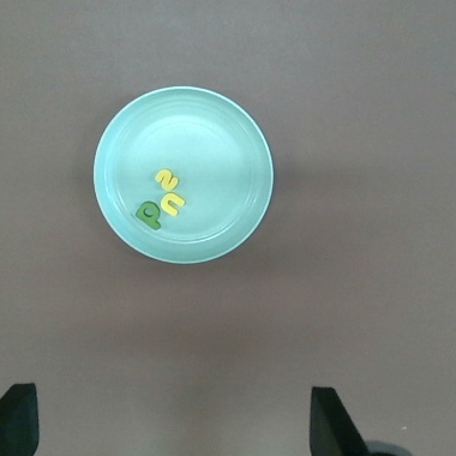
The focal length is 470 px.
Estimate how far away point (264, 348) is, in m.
0.590
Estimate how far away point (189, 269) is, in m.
0.568
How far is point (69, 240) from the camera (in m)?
0.559
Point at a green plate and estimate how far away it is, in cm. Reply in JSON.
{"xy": [225, 138], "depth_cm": 52.0}
